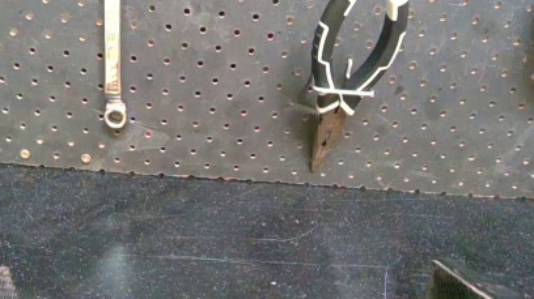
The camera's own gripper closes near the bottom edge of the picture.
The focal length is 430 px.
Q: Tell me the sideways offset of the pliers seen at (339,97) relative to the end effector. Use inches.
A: Right by 3.2in.
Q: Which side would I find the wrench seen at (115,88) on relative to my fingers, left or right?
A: Left.
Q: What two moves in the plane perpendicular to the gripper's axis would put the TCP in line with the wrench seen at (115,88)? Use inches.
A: Left by 3.5in and down by 1.7in.
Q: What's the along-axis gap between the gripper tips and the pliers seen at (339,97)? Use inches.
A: 8.8in.
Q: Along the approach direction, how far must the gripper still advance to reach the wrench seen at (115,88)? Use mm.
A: 238mm.
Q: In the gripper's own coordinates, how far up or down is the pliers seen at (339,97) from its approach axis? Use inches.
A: Down by 1.6in.
